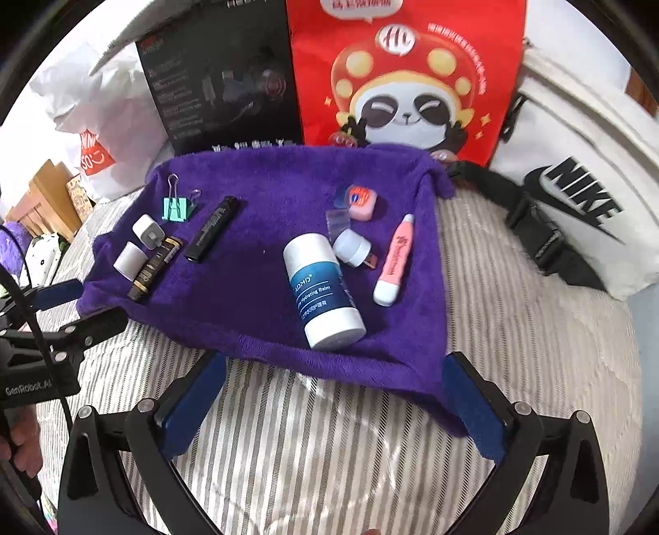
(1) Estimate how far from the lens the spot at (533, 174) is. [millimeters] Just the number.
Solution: 197
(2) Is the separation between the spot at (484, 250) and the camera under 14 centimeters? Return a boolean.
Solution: False
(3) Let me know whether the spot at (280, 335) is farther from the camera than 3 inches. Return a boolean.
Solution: True
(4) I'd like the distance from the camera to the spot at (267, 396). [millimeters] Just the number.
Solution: 156
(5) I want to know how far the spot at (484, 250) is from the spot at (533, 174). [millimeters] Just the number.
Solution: 118
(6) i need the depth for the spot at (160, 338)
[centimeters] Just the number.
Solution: 17.9
